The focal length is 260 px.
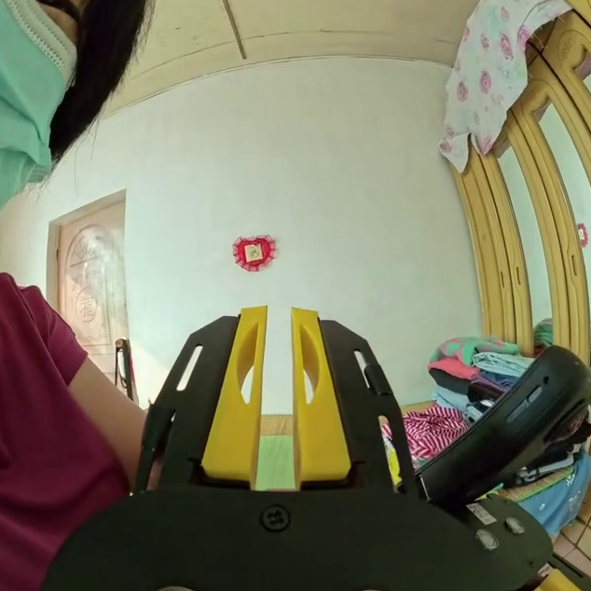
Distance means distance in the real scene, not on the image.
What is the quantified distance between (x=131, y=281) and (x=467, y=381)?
3198 mm

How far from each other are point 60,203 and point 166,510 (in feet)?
15.089

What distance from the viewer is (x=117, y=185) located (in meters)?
2.633

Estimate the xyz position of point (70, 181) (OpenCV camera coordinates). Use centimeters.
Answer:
(-323.7, -176.8, 275.9)

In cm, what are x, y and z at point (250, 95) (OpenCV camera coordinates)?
(-47.4, -231.7, 251.8)

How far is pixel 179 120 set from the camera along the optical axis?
101.82 inches

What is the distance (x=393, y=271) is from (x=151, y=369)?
2.662m

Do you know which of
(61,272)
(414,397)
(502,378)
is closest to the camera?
(502,378)

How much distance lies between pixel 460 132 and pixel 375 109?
3.127ft

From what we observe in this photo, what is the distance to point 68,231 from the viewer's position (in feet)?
9.367

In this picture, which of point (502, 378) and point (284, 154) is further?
point (284, 154)

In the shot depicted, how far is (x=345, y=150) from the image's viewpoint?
2385 mm

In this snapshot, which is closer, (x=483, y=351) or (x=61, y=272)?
(x=483, y=351)

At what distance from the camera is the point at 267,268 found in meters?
2.378

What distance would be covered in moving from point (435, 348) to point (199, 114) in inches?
140.48

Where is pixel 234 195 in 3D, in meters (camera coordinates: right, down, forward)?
(-0.586, -0.993, 2.441)

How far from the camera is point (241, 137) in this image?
2477 mm

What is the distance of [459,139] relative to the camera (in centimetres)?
196.2

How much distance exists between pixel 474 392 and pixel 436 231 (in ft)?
5.144

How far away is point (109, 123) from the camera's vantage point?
2.745 m

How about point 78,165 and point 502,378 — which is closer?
point 502,378

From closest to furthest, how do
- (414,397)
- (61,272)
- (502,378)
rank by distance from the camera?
(502,378), (414,397), (61,272)

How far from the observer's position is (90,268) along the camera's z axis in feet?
9.068
